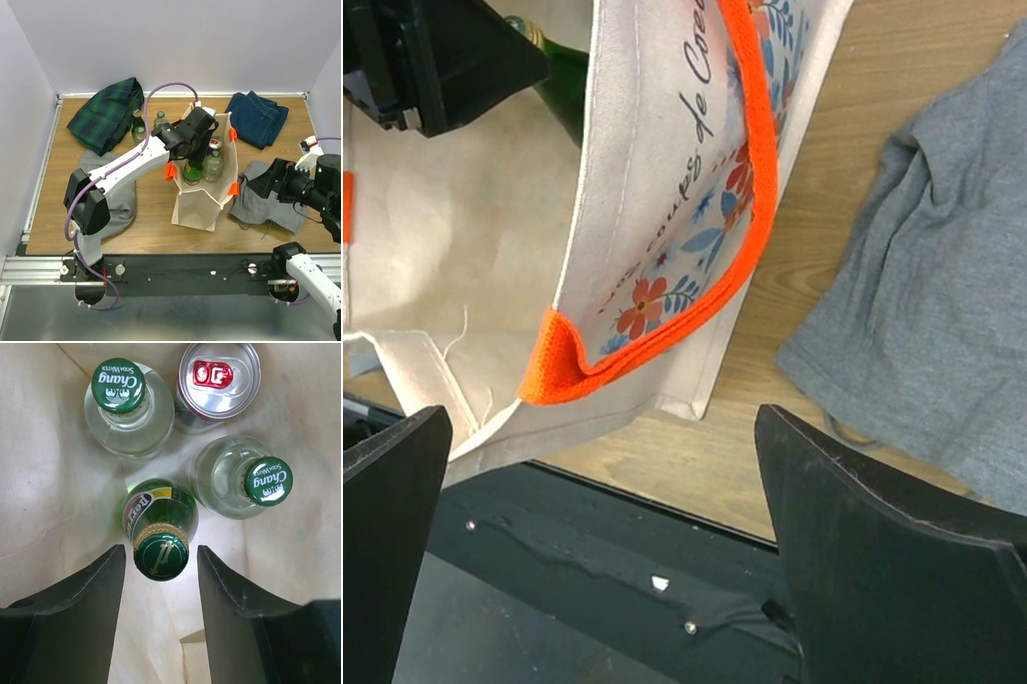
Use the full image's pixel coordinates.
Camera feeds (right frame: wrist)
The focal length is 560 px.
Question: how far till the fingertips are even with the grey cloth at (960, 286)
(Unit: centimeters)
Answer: 14.2

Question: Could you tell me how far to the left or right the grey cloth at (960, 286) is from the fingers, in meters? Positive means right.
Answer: 0.196

